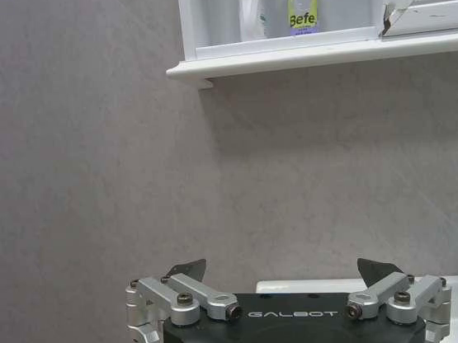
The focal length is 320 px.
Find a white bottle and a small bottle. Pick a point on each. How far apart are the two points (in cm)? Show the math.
White bottle: at (253, 23), depth: about 47.3 cm
Small bottle: at (303, 19), depth: about 46.6 cm
Gap in the image plane: about 7.2 cm
Depth gap = 47.3 - 46.6 = 0.7 cm
Straight-line distance = sqrt(gap in the image plane^2 + depth gap^2) = sqrt(7.2^2 + 0.7^2) = 7.2 cm
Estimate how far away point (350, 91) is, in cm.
54.0
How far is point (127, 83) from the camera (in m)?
0.590
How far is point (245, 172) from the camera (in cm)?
58.9
